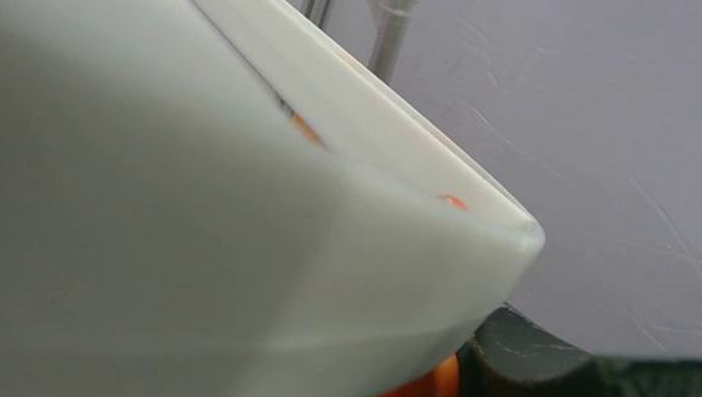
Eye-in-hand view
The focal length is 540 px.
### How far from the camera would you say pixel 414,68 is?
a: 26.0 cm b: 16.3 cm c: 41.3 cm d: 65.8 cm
d

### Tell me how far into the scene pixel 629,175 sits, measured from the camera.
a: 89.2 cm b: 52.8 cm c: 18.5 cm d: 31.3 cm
b

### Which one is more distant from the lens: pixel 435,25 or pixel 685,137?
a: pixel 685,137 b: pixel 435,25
b

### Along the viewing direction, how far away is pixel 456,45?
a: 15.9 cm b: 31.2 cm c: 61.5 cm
c

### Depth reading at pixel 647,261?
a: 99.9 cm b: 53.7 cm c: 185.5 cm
b

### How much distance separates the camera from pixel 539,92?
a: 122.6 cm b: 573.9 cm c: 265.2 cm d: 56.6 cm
d

